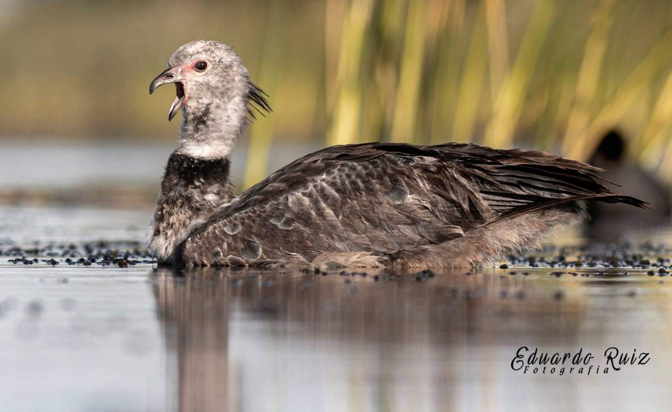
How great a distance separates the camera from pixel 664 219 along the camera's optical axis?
571 inches

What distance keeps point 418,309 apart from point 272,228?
7.89ft

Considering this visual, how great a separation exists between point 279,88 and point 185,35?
25.6ft

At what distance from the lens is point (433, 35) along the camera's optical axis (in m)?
12.9

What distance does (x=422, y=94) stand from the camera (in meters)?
12.9

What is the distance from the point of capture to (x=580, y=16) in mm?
16703

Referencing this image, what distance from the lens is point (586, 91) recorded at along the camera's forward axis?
14.7 m

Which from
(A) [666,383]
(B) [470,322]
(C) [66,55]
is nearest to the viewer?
(A) [666,383]

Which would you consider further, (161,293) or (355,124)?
(355,124)

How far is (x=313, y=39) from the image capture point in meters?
37.4

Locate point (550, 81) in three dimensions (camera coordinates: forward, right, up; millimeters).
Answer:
(13742, 2463, 1424)

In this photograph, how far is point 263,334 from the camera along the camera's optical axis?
6.10 meters

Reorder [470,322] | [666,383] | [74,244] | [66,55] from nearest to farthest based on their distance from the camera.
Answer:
[666,383], [470,322], [74,244], [66,55]

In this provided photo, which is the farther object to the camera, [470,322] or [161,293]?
[161,293]

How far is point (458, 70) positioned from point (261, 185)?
51.9 ft

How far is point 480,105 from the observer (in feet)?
106

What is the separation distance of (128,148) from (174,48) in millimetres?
7153

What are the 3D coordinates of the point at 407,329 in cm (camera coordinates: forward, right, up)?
(623, 37, -64)

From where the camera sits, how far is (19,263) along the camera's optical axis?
9.71 meters

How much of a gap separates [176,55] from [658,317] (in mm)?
4933

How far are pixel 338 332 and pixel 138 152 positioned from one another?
2457cm

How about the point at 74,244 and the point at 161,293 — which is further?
the point at 74,244

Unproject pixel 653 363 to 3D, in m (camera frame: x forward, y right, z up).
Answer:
(5.51, 1.46, -0.73)
